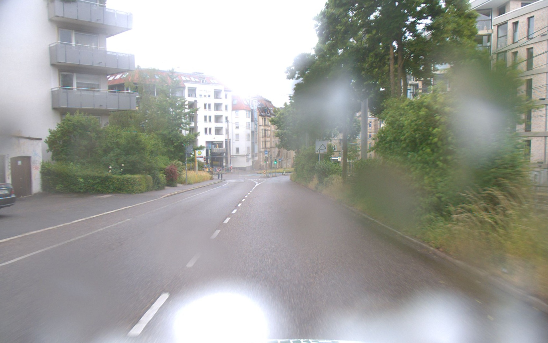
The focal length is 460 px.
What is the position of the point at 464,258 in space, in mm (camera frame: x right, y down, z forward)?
(2970, 1372, 7368)

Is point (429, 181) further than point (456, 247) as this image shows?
Yes

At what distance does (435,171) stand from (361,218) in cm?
458

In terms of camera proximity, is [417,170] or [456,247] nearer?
[456,247]

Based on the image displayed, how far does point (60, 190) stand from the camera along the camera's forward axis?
89.7 ft

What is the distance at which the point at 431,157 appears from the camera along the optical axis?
979cm

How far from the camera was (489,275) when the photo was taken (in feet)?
20.9

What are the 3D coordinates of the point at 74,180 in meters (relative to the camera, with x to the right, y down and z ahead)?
(-12.15, 0.66, 27.50)

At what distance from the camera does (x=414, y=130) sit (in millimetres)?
9964

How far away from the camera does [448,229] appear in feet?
26.2

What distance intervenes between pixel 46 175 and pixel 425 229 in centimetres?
2450

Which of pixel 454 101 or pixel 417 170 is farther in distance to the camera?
pixel 417 170

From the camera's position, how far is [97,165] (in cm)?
2877

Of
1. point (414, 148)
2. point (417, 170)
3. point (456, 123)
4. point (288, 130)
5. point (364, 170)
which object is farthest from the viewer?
point (288, 130)

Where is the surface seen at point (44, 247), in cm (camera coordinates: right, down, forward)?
(-490, 158, 964)

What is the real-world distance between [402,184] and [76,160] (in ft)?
77.2

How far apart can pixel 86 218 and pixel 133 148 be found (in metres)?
14.2

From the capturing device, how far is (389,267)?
729 cm

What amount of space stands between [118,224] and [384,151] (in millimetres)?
8063

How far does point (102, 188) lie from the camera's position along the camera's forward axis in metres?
27.5

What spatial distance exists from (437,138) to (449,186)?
1.13m

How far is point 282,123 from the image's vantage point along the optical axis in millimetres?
53870

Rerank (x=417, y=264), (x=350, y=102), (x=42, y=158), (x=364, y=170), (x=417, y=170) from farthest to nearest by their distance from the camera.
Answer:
(x=42, y=158) > (x=350, y=102) > (x=364, y=170) > (x=417, y=170) > (x=417, y=264)
